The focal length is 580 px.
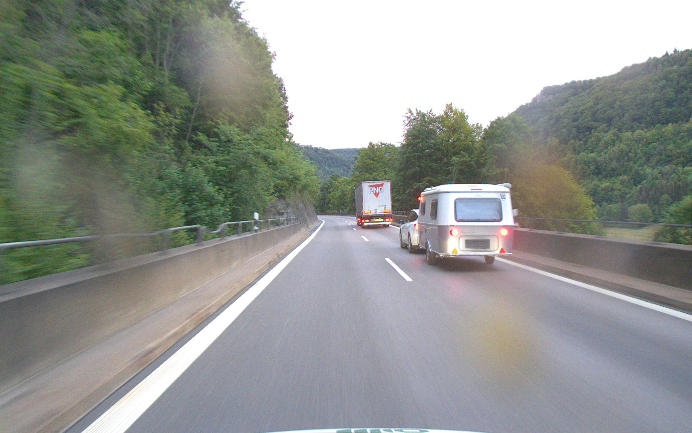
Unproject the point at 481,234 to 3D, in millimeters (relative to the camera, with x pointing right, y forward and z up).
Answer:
(3215, 14375, -514)

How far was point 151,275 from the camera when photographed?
8.16 meters

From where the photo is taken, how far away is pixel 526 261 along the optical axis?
56.4ft

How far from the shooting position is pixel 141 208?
98.0ft

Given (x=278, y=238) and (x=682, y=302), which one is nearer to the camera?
(x=682, y=302)

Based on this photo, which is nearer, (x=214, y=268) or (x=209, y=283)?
(x=209, y=283)

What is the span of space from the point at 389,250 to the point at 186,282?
46.2ft

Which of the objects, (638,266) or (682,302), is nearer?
(682,302)

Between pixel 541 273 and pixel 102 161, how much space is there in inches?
899

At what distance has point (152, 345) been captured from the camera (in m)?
6.20

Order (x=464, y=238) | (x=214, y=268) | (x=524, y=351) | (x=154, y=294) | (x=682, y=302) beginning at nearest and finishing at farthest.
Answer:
1. (x=524, y=351)
2. (x=154, y=294)
3. (x=682, y=302)
4. (x=214, y=268)
5. (x=464, y=238)

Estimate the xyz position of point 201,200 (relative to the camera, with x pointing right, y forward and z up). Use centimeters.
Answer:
(-810, 3142, 65)

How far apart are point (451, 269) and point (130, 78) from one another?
85.2 feet

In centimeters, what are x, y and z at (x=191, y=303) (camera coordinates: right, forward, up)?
(-249, 905, -134)

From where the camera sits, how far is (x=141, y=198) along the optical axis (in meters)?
31.9

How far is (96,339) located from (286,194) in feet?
142

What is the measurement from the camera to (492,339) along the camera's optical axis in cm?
711

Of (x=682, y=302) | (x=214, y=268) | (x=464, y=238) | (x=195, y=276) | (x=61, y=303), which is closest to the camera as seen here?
(x=61, y=303)

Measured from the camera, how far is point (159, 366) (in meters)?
5.87

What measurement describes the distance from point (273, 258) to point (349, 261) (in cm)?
239

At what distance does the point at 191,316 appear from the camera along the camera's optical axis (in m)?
7.92

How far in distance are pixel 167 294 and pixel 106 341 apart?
98.2 inches

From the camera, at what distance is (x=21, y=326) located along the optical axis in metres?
4.73
